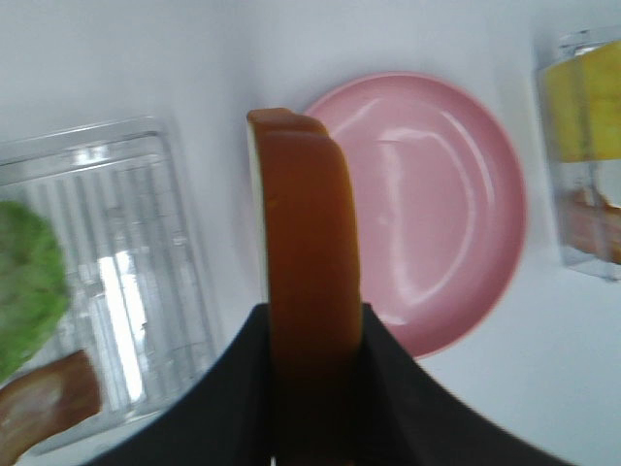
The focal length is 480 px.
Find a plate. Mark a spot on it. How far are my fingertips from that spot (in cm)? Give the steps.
Where the fingertips would meet: pixel (308, 337), depth ≈ 12.1 cm
Plate: pixel (437, 174), depth ≈ 38.2 cm
Ahead = object depth − fingertip depth = 38.2 − 12.1 = 26.1 cm
Right of the fingertips ≈ 10.2 cm
Down from the fingertips ≈ -6.2 cm
Distance = √(ahead² + right² + down²) = √(26.1² + 10.2² + (-6.2)²) = 28.7 cm
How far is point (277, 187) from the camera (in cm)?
9.1
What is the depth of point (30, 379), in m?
0.306
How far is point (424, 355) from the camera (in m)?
0.355
